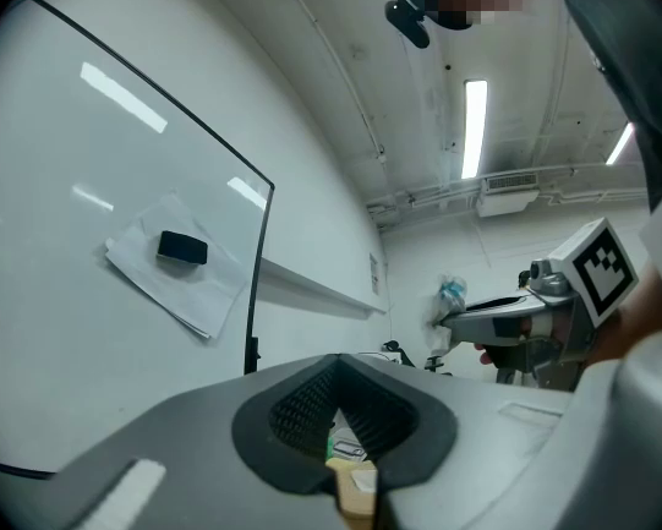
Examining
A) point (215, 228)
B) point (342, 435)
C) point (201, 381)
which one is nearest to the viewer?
point (201, 381)

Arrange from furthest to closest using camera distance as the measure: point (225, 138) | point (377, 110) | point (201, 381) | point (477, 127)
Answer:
point (377, 110)
point (477, 127)
point (225, 138)
point (201, 381)

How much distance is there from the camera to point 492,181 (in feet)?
6.988

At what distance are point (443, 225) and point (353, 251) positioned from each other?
2.274 m

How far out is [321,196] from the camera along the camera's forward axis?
1.518 m

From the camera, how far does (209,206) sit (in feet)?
1.507

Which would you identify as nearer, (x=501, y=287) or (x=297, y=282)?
(x=297, y=282)

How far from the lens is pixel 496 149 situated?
71.57 inches

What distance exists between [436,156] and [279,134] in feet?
7.203

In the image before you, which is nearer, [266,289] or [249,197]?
[249,197]

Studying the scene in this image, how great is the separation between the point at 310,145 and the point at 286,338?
5.219 ft

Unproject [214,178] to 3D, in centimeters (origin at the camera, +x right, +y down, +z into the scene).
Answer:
(-34.8, -25.9, 47.9)

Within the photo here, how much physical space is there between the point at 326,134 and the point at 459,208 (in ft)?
9.298

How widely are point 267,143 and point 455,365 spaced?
353.8cm

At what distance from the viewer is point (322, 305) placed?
153.5 cm

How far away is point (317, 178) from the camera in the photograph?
1524 millimetres

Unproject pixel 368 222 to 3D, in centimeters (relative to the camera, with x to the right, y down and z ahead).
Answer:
(61.7, -70.7, 294.1)

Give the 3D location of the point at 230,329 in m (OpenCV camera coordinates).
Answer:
(-0.277, 0.176, 0.461)

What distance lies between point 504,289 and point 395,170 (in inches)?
102.67

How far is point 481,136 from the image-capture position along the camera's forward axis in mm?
1352

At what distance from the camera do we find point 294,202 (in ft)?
3.758

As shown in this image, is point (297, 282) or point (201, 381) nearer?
point (201, 381)

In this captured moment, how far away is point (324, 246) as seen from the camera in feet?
4.658
